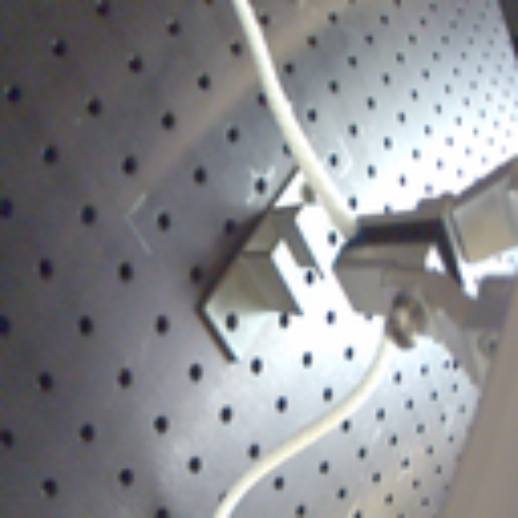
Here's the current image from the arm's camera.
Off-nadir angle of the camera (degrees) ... 36
